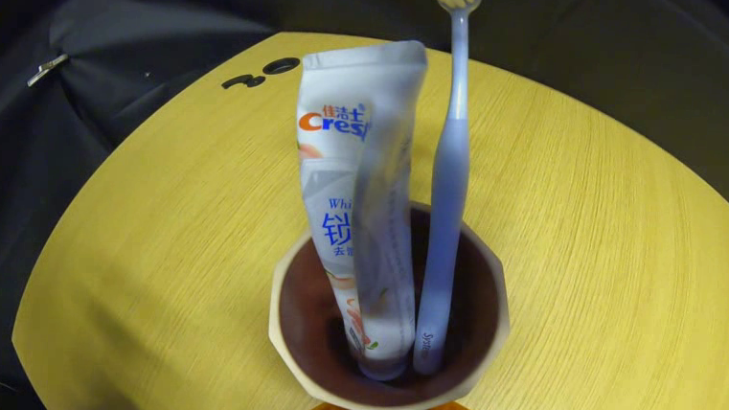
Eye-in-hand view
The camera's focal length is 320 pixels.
Find the depth of pixel (372, 157). (Unit: cm) Return JSON.
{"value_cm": 8.1}

How long would a straight line from pixel (336, 286) to pixel (177, 285) be? (Unit: cm) Return JSON.
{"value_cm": 24.2}

Measured from the camera, is pixel (336, 286) farther than pixel (355, 26)? Return JSON.
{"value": false}

In this picture, how far from the camera is pixel (257, 194)? (Unit: cm) Return JSON.
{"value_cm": 29.5}

Give me the depth of pixel (177, 285). (Unit: cm) Return JSON.
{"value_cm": 25.4}

